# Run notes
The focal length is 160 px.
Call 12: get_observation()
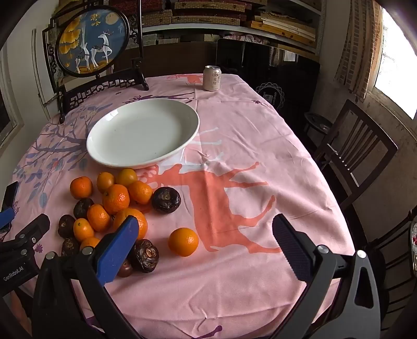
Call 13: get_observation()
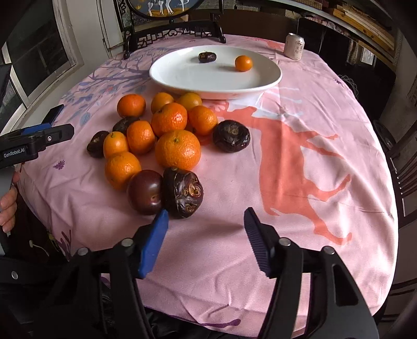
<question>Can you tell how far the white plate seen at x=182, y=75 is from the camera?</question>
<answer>~10.9 inches</answer>
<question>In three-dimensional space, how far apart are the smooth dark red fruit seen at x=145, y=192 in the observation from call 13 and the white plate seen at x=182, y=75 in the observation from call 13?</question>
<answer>~10.1 inches</answer>
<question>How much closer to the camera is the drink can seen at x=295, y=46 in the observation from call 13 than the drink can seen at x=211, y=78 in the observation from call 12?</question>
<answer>6.3 inches</answer>
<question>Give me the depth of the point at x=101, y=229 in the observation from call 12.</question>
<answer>~6.8 inches</answer>
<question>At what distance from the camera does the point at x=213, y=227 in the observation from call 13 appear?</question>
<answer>~5.2 inches</answer>
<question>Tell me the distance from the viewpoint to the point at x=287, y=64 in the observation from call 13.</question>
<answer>~12.5 inches</answer>
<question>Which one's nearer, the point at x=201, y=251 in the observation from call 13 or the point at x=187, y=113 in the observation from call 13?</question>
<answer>the point at x=201, y=251 in the observation from call 13</answer>
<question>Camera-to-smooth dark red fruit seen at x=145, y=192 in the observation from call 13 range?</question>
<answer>~4.8 inches</answer>
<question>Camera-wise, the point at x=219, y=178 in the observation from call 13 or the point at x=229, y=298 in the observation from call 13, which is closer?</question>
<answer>the point at x=229, y=298 in the observation from call 13</answer>
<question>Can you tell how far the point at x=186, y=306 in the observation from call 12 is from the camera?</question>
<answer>~5.1 inches</answer>
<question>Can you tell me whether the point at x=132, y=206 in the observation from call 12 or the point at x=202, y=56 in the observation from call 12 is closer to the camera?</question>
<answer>the point at x=132, y=206 in the observation from call 12</answer>
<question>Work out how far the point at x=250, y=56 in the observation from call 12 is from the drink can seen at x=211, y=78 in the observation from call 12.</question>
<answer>~31.2 inches</answer>
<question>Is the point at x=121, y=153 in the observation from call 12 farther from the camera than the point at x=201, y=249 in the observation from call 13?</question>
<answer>yes</answer>
